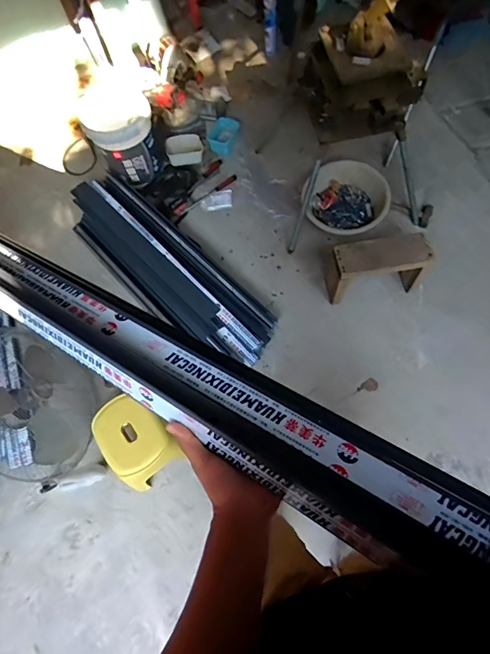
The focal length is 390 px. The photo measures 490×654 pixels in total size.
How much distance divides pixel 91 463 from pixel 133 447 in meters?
0.19

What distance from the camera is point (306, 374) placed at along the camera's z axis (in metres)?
1.59

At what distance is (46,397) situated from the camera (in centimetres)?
132.7

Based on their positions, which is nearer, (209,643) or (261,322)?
(209,643)

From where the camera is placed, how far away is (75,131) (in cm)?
217.4

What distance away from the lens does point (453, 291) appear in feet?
5.29

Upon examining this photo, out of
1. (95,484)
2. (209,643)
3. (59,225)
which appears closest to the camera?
(209,643)

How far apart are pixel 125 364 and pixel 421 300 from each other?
144.9cm

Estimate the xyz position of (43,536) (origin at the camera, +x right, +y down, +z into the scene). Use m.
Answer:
(-0.737, 0.768, 1.435)

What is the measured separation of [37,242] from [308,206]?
4.243 feet

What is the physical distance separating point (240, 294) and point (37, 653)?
1.45 m

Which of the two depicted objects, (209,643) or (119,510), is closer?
(209,643)

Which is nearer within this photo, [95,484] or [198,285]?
[95,484]

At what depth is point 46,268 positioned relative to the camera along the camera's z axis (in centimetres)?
65.8

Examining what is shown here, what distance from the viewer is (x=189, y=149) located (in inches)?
79.76

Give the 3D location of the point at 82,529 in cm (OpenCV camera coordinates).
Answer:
(-59.3, 73.9, 142.9)

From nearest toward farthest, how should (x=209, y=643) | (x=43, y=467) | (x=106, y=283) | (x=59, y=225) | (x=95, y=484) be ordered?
(x=209, y=643)
(x=43, y=467)
(x=95, y=484)
(x=106, y=283)
(x=59, y=225)

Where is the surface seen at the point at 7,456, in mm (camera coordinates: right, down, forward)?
(-775, 420, 1276)

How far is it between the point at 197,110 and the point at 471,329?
178.0 centimetres

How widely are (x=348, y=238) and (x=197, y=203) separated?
0.76 m

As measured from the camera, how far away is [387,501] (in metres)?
0.43

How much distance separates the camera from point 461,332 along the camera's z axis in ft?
5.31

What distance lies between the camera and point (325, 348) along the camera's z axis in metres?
1.64
